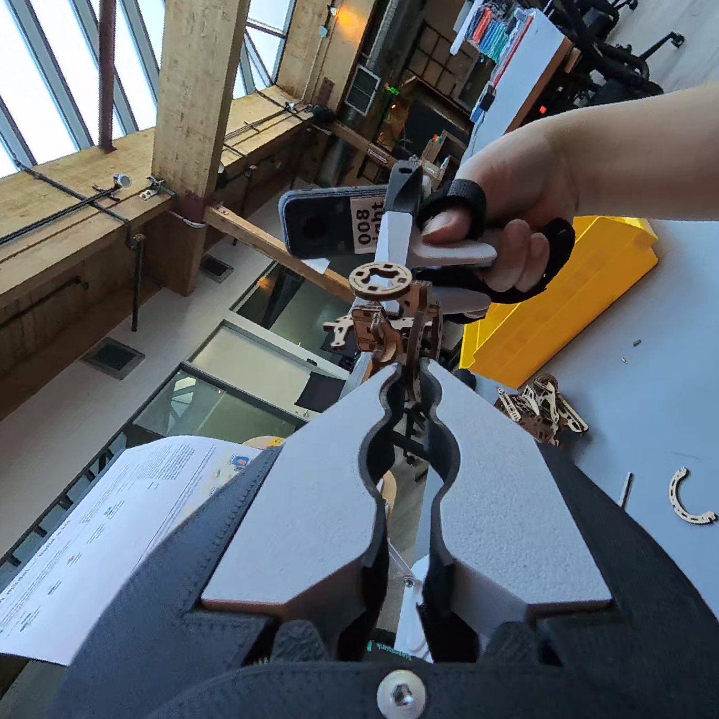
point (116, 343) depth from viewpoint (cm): 505.4
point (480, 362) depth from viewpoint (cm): 61.9
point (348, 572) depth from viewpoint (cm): 6.7
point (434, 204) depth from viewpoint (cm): 22.3
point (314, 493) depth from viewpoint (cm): 8.3
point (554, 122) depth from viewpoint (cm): 25.9
